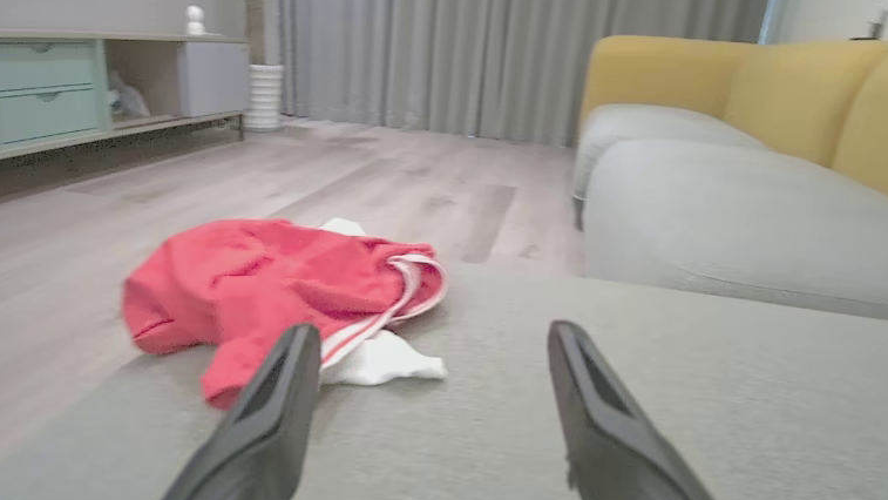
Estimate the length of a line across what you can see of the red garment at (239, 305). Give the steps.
Actual span ≈ 18.3 cm
Edges: (140, 347), (391, 242)
Apparent span = √((391 − 140)² + (347 − 242)²) = 272 px
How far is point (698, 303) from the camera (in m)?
0.46
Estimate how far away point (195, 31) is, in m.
2.76
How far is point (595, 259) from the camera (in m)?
1.13
